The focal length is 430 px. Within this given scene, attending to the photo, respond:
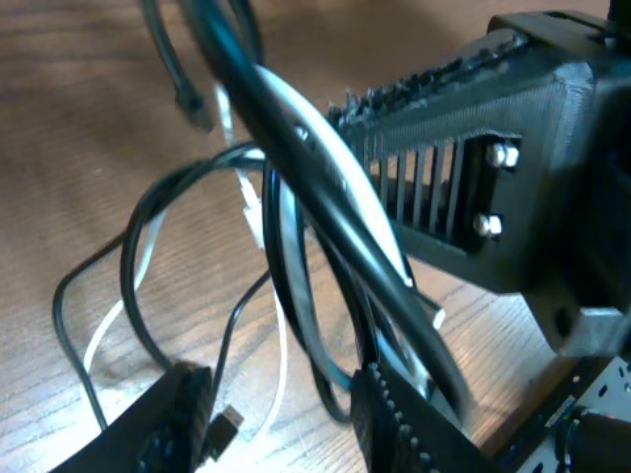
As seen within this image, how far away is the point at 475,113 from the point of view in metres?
0.103

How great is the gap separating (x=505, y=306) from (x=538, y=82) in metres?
0.346

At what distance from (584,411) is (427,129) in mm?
400

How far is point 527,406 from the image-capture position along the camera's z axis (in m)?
0.404

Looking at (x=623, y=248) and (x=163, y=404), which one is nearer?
(x=163, y=404)

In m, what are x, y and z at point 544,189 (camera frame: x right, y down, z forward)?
(0.056, -0.012, 0.109)

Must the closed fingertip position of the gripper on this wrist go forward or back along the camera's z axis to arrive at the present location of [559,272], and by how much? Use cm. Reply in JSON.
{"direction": "forward", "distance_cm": 2.0}

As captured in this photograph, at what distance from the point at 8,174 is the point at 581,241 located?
258mm

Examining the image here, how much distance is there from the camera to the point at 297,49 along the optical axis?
1.046ft

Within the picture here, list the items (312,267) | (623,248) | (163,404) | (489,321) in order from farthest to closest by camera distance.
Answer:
(489,321)
(312,267)
(623,248)
(163,404)

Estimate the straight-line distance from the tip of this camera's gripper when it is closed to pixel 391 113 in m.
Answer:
0.072

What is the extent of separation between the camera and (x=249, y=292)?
0.920 ft

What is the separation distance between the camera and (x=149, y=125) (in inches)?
10.14

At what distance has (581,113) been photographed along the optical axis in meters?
0.098

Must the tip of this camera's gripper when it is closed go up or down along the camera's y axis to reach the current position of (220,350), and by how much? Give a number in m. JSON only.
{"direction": "down", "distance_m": 0.038}

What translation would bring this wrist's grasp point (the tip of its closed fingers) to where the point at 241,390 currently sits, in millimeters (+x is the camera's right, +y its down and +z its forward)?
(-40, 65, 176)

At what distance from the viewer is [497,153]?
107 millimetres

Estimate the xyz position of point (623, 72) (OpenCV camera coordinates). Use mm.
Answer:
(66, -35, 96)

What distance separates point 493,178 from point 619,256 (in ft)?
0.106

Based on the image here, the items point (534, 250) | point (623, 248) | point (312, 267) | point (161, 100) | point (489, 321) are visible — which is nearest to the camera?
point (623, 248)

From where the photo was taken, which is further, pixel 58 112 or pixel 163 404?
pixel 58 112

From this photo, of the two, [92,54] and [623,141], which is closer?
[623,141]

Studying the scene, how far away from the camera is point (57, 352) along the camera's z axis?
221 mm

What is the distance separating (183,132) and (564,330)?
9.19 inches

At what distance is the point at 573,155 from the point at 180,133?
225 mm

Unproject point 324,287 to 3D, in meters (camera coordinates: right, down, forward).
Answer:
(0.005, 0.036, 0.309)

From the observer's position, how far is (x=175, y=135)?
0.266 m
